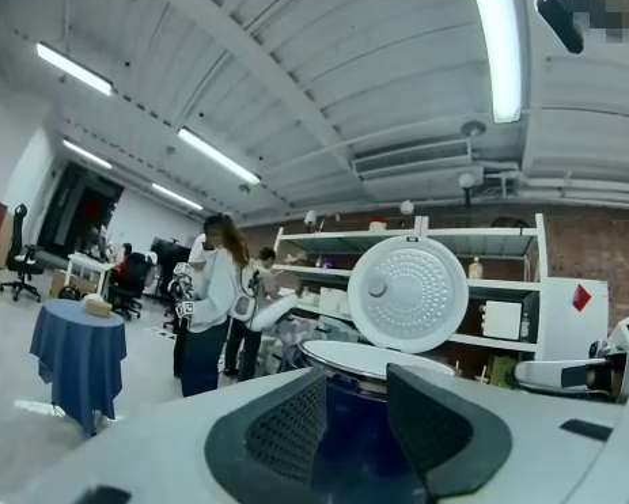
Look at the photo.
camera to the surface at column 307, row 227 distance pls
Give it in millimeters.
2861 mm.

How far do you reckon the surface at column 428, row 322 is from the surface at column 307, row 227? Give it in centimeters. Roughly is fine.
257 cm.

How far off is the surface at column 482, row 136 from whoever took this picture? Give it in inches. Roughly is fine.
57 in.

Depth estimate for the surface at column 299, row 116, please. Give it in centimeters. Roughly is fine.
181 cm.

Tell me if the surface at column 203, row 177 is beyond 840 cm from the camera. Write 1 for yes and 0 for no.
0

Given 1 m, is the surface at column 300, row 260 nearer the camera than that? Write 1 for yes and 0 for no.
0

